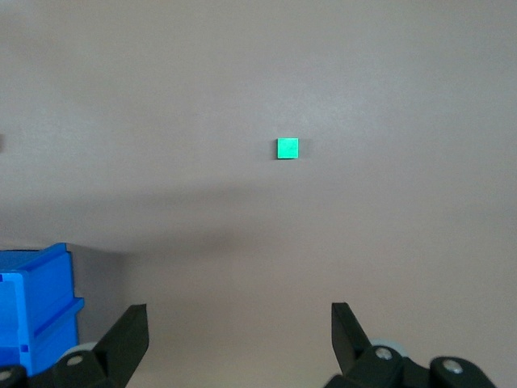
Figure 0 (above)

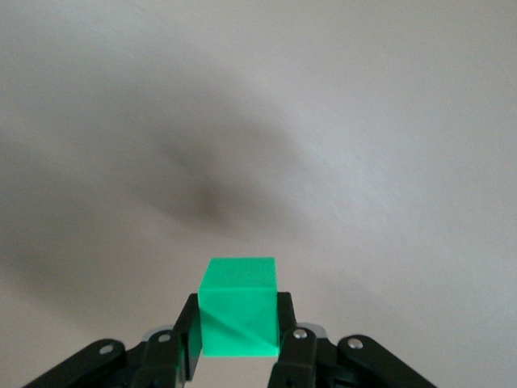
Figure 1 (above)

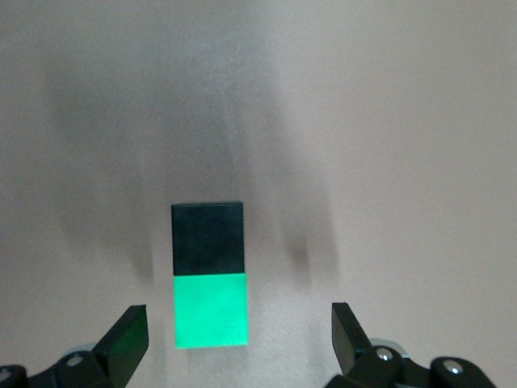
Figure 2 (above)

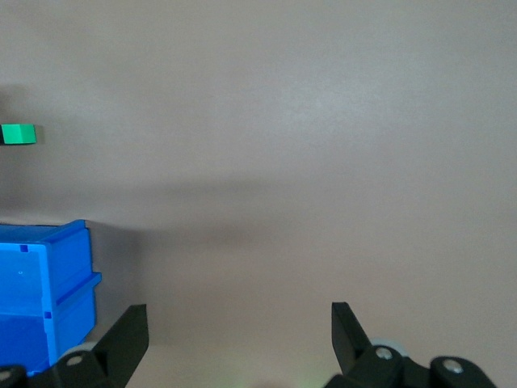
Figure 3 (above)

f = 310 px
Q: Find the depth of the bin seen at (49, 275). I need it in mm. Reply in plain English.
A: The depth of the bin seen at (49, 275) is 505 millimetres.
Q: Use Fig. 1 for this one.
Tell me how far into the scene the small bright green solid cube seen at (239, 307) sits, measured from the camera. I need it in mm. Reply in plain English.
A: The camera sees the small bright green solid cube seen at (239, 307) at a depth of 134 millimetres.
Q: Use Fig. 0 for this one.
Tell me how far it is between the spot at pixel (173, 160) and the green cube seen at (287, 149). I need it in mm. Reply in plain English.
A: From the spot at pixel (173, 160) to the green cube seen at (287, 149) it is 213 millimetres.
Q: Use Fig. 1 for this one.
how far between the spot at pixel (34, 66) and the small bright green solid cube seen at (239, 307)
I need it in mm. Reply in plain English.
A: The spot at pixel (34, 66) and the small bright green solid cube seen at (239, 307) are 279 millimetres apart.
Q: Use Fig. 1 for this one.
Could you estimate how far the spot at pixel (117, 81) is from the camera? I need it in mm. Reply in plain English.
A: The distance from the camera to the spot at pixel (117, 81) is 266 millimetres.
